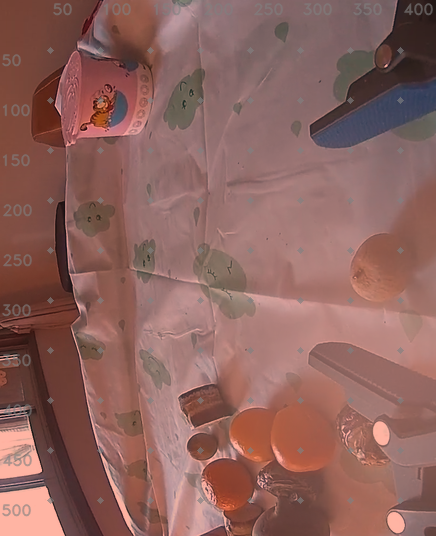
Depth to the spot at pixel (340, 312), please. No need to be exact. about 6 in
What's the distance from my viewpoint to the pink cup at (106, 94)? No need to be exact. about 11 in
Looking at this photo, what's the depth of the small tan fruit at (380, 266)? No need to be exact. about 4 in
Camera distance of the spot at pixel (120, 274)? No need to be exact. about 16 in
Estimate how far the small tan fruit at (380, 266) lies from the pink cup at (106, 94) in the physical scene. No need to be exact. about 11 in
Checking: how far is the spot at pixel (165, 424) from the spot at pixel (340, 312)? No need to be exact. about 12 in
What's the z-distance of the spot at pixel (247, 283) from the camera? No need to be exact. about 8 in
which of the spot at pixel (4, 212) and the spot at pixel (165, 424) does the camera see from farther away the spot at pixel (4, 212)
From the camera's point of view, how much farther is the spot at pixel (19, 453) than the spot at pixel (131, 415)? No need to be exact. about 36 in
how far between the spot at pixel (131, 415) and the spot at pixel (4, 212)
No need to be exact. about 89 in
